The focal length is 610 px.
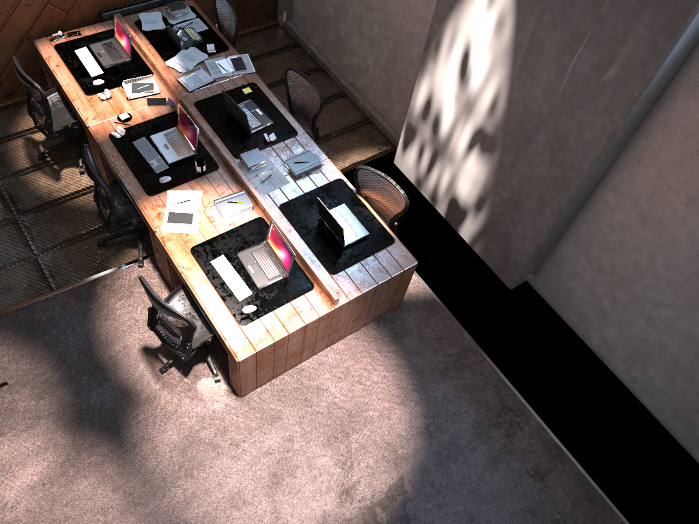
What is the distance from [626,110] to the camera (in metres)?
4.01

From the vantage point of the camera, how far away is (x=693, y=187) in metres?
4.21

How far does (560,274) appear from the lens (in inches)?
224

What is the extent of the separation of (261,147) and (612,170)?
3.04 metres

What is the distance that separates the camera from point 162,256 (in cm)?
523

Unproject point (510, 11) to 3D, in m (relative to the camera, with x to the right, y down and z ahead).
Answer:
(1.18, -1.84, 4.44)

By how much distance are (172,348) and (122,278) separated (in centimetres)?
115

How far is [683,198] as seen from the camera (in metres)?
4.31

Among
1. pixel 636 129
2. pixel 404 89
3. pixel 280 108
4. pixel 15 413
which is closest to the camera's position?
pixel 636 129

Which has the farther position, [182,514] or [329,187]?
[329,187]

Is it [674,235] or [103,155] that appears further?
[103,155]

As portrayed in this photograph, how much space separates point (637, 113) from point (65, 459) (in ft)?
15.9

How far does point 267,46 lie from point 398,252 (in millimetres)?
3890

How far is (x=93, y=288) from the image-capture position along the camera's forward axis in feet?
17.8

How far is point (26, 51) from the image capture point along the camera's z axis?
245 inches

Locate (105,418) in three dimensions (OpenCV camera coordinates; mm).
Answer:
(-1940, 1245, 4812)

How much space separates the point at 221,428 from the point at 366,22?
14.4ft

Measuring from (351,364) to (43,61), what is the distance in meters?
4.33

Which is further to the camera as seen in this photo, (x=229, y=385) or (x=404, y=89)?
(x=404, y=89)

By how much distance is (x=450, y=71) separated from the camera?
206 inches

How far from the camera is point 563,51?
4217mm

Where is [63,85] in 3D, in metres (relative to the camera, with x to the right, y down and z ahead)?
(-2.73, -1.68, 5.78)

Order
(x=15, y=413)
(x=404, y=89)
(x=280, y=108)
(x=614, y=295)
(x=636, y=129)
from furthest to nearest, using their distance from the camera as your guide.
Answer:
(x=404, y=89) → (x=280, y=108) → (x=614, y=295) → (x=15, y=413) → (x=636, y=129)
